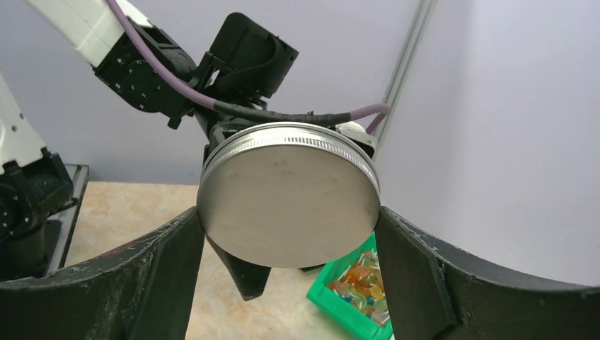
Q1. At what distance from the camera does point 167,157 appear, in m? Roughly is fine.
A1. 0.70 m

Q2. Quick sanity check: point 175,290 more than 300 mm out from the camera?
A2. Nope

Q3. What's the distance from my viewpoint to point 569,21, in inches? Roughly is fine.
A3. 21 in

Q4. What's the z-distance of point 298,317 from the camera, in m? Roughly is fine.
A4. 0.43 m

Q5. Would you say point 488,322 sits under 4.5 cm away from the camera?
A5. Nope

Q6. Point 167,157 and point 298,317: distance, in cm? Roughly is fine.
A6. 47 cm

